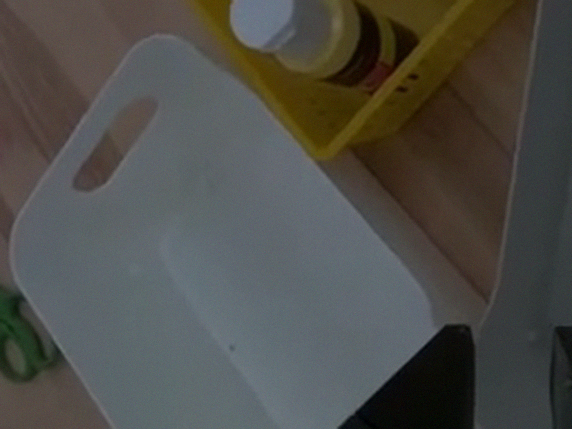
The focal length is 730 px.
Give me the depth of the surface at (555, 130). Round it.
roughly 26 cm

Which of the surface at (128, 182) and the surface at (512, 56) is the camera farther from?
the surface at (128, 182)

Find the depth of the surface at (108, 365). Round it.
roughly 34 cm

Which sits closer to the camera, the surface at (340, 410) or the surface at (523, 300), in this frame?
the surface at (523, 300)

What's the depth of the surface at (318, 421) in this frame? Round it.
roughly 35 cm

